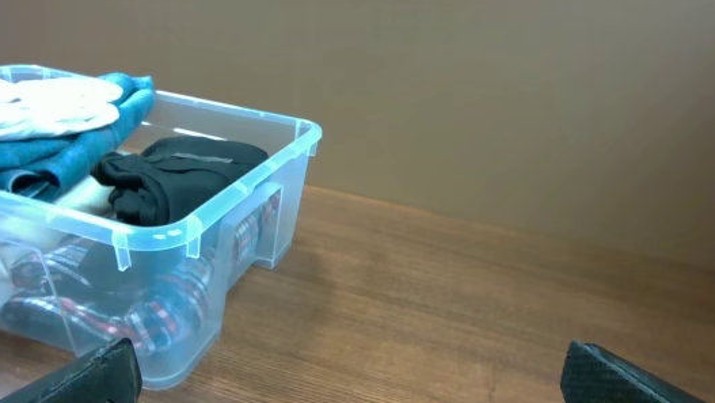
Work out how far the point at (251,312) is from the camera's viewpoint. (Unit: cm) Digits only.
38.8
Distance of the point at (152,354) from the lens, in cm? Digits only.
29.0
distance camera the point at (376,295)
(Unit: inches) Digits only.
17.1
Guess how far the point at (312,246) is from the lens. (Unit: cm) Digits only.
50.0
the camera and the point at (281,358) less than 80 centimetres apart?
Yes.
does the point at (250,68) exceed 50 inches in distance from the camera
No.
